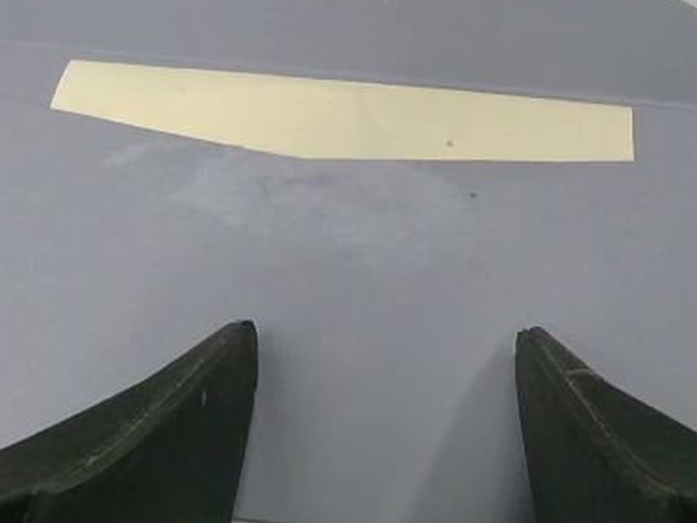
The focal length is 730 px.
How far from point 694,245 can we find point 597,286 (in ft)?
0.084

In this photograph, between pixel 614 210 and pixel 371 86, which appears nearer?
pixel 614 210

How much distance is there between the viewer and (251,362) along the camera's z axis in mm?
146

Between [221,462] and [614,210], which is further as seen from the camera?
[614,210]

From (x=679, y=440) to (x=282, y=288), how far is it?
0.097 metres

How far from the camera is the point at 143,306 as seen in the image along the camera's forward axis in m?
0.162

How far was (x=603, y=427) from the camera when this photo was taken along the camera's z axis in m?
0.088

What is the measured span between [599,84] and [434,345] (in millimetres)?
81

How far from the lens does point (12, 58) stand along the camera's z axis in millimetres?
196

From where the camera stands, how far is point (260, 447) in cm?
14.8

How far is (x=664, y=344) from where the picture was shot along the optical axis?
0.495 ft

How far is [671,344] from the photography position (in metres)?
0.151

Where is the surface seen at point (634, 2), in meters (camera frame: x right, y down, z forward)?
(0.073, -0.066, 0.177)

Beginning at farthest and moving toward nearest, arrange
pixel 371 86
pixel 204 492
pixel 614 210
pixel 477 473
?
pixel 371 86 > pixel 614 210 > pixel 477 473 > pixel 204 492

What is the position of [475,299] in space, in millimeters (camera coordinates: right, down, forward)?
(28, 8, 158)

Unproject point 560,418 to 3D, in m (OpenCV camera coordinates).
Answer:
(0.031, 0.023, 0.103)

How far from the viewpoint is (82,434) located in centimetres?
9.2

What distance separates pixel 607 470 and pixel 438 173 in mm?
105

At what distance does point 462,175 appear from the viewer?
172 mm

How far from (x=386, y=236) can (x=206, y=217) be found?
0.137 ft

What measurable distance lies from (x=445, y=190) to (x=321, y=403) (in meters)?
0.058

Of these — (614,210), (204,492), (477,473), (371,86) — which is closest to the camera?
(204,492)

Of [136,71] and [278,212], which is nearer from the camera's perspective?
[278,212]
